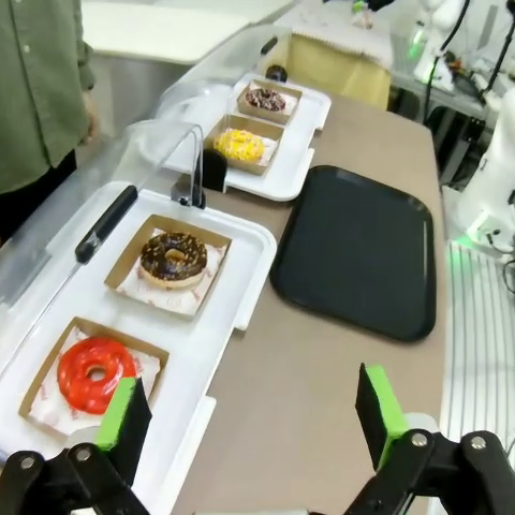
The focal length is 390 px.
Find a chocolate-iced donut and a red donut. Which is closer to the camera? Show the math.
Chocolate-iced donut: at (173, 256), depth ≈ 52.8 cm
Red donut: at (97, 354), depth ≈ 41.8 cm
Depths: 41.8 < 52.8
Answer: red donut
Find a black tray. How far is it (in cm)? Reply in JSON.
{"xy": [354, 262], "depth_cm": 59.7}
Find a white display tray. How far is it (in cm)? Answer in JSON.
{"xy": [280, 182], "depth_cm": 69.4}
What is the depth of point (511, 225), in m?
0.780
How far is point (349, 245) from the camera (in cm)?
62.0
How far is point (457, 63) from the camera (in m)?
1.401
